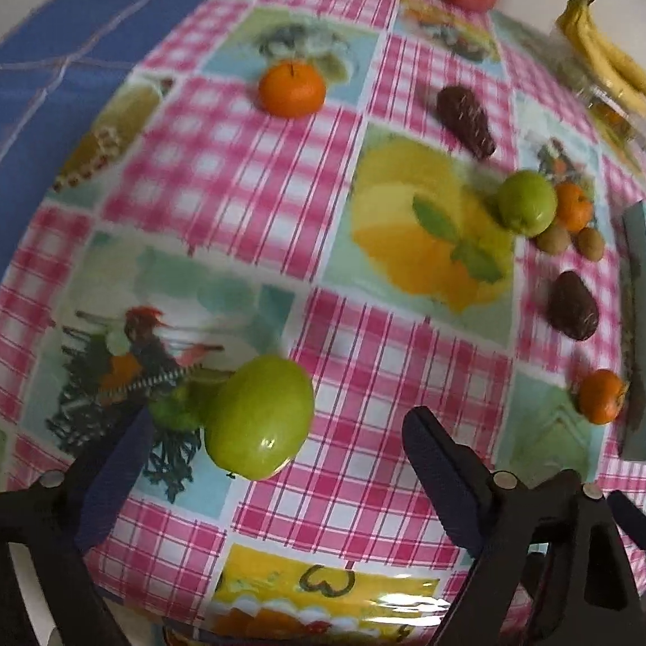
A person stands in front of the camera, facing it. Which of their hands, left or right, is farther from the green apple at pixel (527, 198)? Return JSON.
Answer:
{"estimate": "right"}
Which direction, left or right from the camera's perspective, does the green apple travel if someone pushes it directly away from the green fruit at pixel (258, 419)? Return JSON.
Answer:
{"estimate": "right"}
